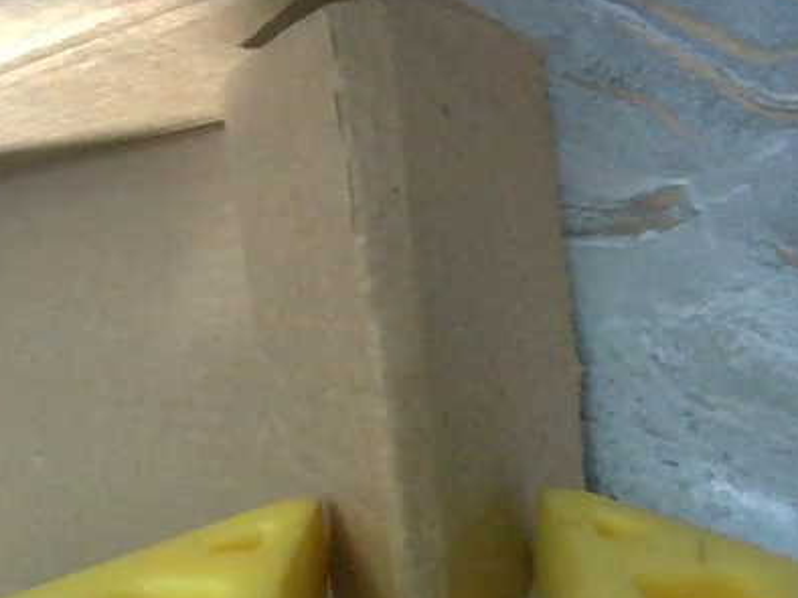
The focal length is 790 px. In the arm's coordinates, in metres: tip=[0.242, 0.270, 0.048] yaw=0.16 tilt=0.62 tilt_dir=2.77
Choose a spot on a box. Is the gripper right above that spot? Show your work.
Box: at (84, 315)
Where the gripper would land: (430, 533)
Gap right in the image ≈ -0.092 m
Gap up in the image ≈ 0.012 m
Image right, in the arm's axes = (cos(yaw), sin(yaw)) = (cos(0.16), sin(0.16)) = (0.987, 0.159)
Image up, in the arm's axes = (-sin(yaw), cos(yaw)) = (-0.159, 0.987)
Move = gap right × image right + gap up × image up = -0.092 × (0.987, 0.159) + 0.012 × (-0.159, 0.987) = (-0.093, -0.003) m
New position = tip + move = (0.242, 0.270) + (-0.093, -0.003) = (0.149, 0.267) m
Length of the move = √((-0.093)² + (-0.003)²) = 0.093 m
Lined up (within 0.02 m)? 0.093 ≥ 0.02, so no
